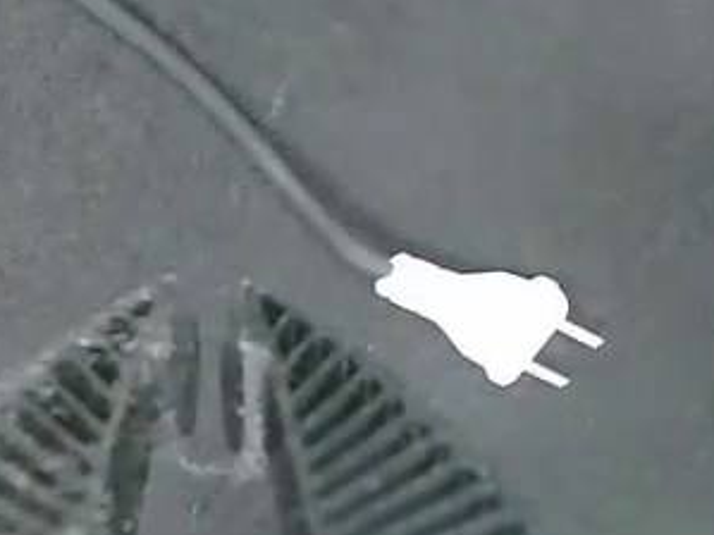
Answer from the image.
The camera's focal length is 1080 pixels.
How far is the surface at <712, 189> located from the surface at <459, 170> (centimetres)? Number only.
5.8
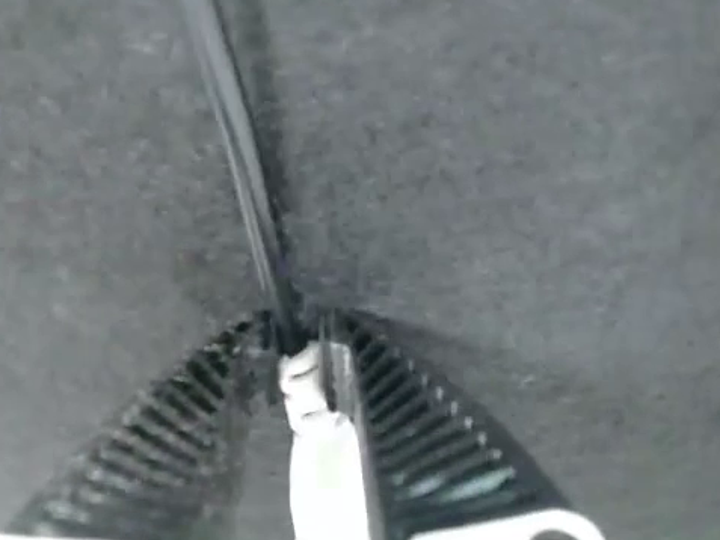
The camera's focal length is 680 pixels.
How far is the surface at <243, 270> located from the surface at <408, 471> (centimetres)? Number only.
4.4
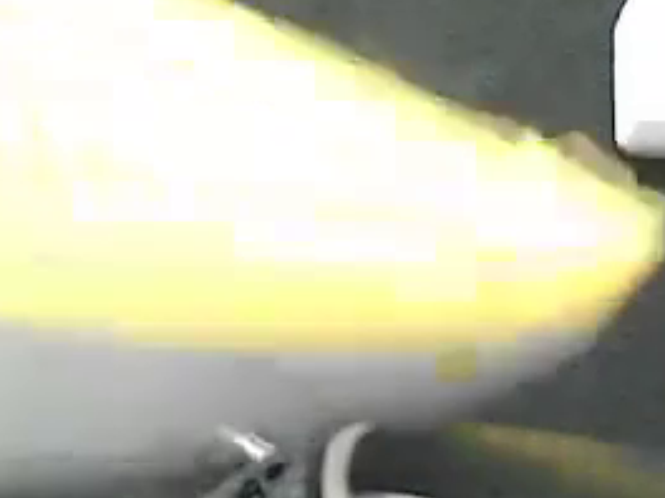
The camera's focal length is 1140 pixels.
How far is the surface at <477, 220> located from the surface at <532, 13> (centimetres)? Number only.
18.8
